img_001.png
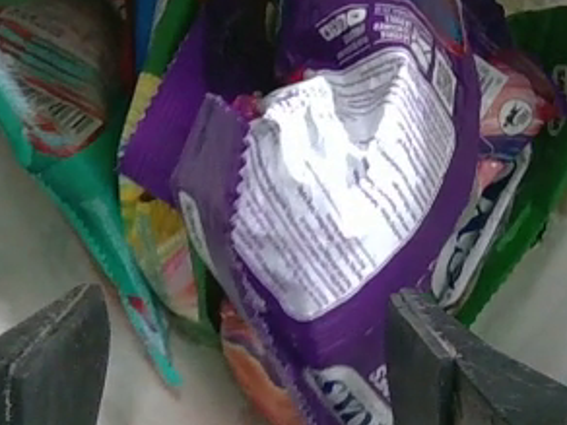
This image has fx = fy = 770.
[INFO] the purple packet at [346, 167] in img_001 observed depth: 181 mm
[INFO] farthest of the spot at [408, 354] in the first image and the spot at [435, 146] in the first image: The spot at [435, 146] in the first image
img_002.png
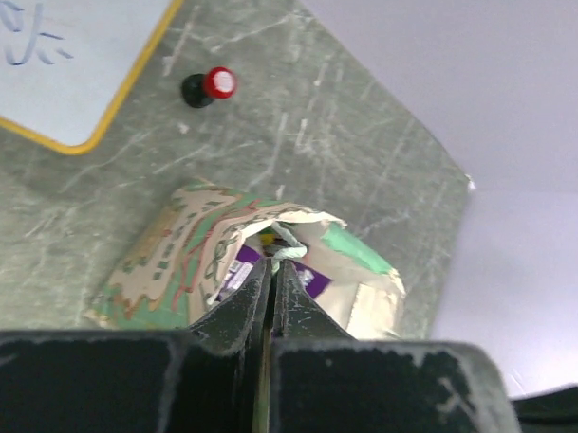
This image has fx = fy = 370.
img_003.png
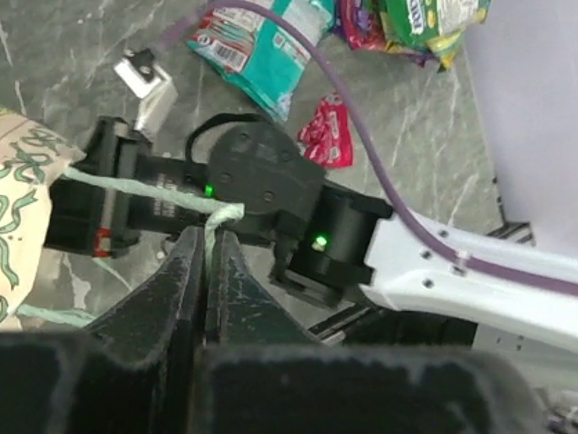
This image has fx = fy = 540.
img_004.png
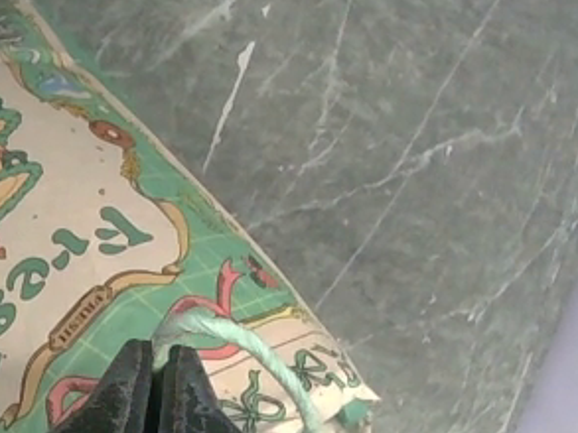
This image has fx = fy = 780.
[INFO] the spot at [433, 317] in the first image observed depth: 123 mm
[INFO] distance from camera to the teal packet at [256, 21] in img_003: 521 mm
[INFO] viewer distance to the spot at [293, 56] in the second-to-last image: 559 mm
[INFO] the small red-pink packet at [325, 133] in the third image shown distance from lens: 580 mm
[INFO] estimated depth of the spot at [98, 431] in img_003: 46 mm
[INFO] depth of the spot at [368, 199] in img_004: 675 mm
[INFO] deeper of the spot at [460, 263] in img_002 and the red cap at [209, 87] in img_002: The spot at [460, 263] in img_002
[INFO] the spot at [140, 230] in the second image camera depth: 451 mm
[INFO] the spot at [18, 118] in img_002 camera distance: 276 mm
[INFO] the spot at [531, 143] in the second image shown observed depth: 745 mm
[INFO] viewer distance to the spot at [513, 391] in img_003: 36 mm
